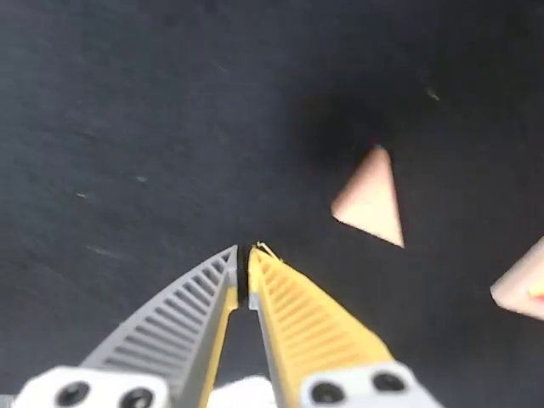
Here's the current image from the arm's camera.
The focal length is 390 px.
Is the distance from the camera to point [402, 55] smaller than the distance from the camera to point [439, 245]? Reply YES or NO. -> YES
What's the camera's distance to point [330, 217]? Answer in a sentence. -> Seen from the camera, point [330, 217] lies at a depth of 16.9 cm.
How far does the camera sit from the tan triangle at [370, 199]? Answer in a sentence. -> Looking through the camera, the tan triangle at [370, 199] is about 16.0 cm away.
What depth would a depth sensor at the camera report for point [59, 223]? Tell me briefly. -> The scene depth at point [59, 223] is 16.7 cm.
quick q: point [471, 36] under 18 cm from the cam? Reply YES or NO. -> YES
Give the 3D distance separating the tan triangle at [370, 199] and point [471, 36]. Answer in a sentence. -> The 3D distance between the tan triangle at [370, 199] and point [471, 36] comes to 6.7 cm.
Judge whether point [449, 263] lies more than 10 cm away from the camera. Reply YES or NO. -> YES
